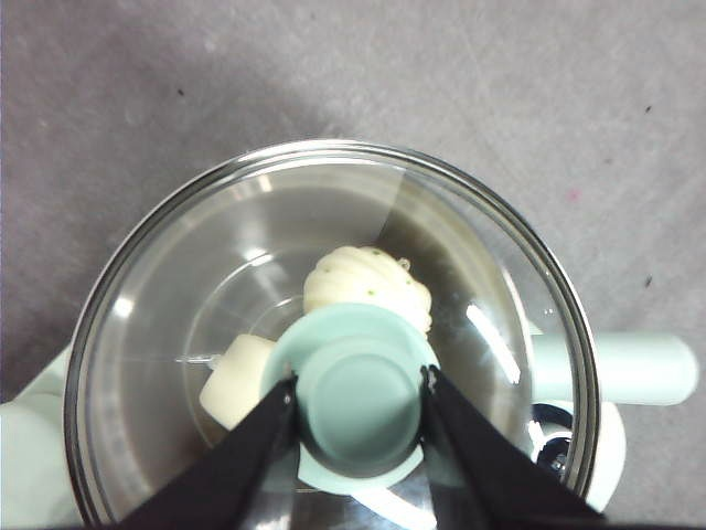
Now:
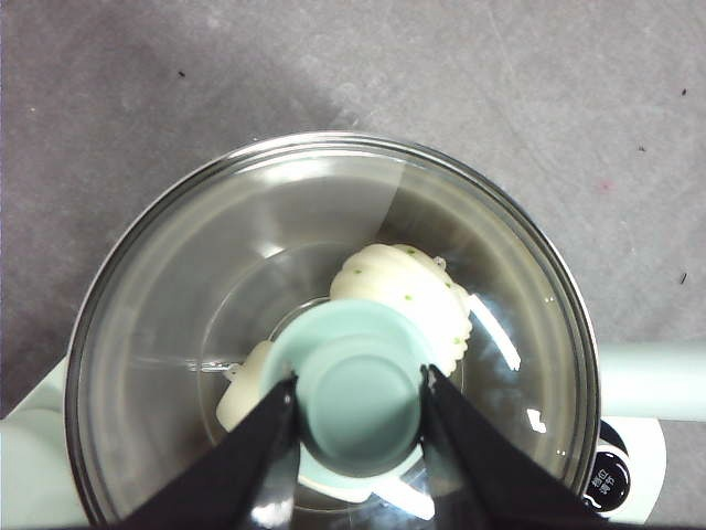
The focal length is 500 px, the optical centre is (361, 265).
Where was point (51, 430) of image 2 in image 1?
[50, 411]
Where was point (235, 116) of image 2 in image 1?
[229, 130]
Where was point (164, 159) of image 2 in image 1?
[163, 169]
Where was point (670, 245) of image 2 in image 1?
[635, 251]
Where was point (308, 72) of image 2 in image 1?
[297, 90]
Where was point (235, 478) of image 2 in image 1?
on the gripper
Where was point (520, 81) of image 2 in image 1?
[493, 99]
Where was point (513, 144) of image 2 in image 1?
[487, 156]
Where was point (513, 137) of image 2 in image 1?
[487, 150]
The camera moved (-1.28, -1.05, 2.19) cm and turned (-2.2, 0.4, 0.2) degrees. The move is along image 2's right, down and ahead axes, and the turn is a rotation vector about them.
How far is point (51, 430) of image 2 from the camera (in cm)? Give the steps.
In image 1: (50, 411)
Lens distortion: small
Corrected for the turn = (50, 411) rotated by (2.2, -0.4, -0.2) degrees = (49, 392)
Disparity in y = 392 − 430 = -38 px
Pixels from centre = 392 − 265 = 127 px
Depth = (focal length × move down − pixels from centre × move ahead) / disparity = (500 × (-1.05) − 127 × 2.19) / (-38) = (-525 − 278.13) / (-38) = -803.13 / (-38) = 21.1 cm
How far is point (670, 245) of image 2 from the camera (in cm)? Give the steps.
In image 1: (635, 251)
Lens distortion: small
Corrected for the turn = (635, 251) rotated by (2.2, -0.4, -0.2) degrees = (631, 231)
Disparity in x = 631 − 670 = -39 px
Pixels from centre = 631 − 361 = 270 px
Depth = (focal length × move right − pixels from centre × move ahead) / disparity = (500 × (-1.28) − 270 × 2.19) / (-39) = (-640 − 591.3) / (-39) = -1231.3 / (-39) = 31.6 cm
